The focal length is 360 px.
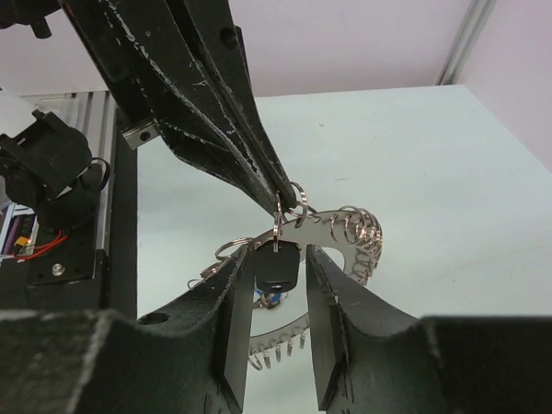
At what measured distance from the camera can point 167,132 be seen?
201 mm

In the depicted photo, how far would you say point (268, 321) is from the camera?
16.18 inches

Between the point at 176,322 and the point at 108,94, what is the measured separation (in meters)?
0.71

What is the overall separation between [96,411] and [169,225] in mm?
481

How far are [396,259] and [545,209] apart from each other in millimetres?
299

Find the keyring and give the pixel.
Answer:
[352,231]

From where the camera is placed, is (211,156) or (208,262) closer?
(211,156)

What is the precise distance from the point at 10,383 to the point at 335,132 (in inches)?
25.75

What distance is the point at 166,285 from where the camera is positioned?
43.5cm

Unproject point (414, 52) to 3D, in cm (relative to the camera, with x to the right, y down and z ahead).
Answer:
(30.4, -33.8, 78.2)

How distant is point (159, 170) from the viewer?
56.3cm

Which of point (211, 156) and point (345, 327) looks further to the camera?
point (211, 156)

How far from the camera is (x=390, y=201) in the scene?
55.7 cm

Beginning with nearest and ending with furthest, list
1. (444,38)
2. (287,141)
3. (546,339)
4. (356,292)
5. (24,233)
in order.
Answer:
1. (546,339)
2. (356,292)
3. (24,233)
4. (287,141)
5. (444,38)

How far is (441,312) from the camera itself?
44.0 cm

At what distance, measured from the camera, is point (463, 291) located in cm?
46.4

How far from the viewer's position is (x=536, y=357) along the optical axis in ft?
0.10

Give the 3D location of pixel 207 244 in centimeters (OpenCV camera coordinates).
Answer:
(-9.1, 4.9, 47.9)

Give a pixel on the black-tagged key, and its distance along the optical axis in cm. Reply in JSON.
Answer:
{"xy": [279, 269], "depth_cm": 18.1}
